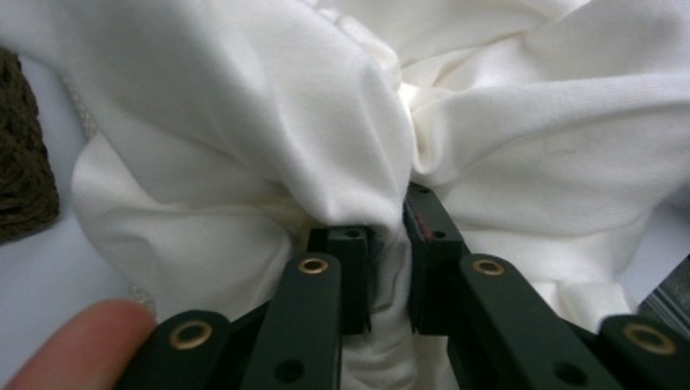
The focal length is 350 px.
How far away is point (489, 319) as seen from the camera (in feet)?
0.190

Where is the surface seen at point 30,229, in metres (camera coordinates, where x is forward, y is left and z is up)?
(0.128, 0.116, -0.013)

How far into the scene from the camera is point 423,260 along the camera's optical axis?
2.96 inches

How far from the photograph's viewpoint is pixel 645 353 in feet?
0.175

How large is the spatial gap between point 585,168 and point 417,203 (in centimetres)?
4.7

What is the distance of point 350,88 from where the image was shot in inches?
3.12

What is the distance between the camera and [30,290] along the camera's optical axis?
12.2cm

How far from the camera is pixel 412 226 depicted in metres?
0.082

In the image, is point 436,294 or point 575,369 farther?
point 436,294

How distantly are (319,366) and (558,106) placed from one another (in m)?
0.083

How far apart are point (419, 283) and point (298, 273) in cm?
2.7

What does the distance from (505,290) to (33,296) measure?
0.150m

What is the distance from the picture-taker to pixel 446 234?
0.252 feet

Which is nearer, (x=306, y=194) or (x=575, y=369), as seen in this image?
(x=575, y=369)

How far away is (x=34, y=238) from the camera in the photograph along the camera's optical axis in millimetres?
131

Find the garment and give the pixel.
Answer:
(246, 122)

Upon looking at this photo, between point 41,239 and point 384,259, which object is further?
point 41,239

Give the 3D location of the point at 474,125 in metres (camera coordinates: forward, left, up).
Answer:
(0.095, -0.035, 0.019)
